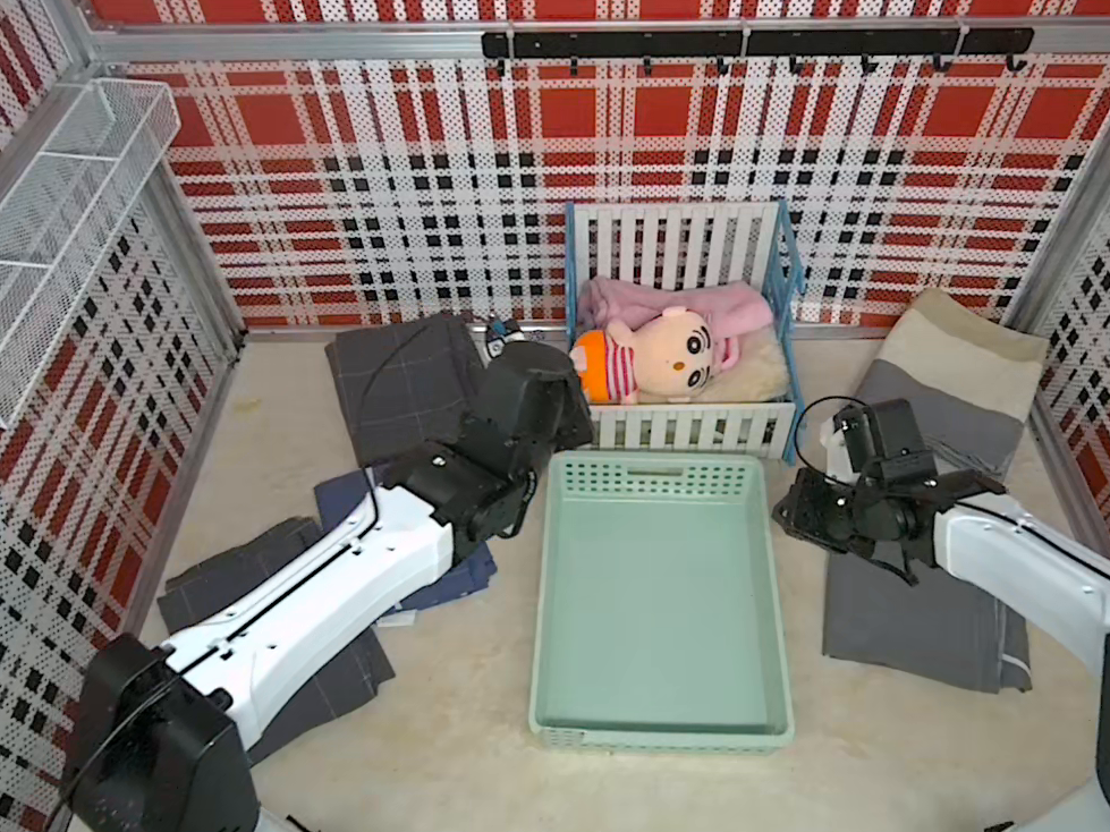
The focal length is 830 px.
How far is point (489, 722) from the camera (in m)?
0.876
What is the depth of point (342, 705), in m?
0.871
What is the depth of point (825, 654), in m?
0.912
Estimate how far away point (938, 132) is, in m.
1.038
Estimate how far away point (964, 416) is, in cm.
111.7
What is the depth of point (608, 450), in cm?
106.8
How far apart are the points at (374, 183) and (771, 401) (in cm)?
59.1
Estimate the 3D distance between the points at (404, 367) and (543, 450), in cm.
57.3
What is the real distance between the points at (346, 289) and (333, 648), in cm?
83.9
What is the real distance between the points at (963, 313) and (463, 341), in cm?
73.2
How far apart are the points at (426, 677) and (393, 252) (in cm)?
60.2
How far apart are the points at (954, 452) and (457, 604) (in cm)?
65.7
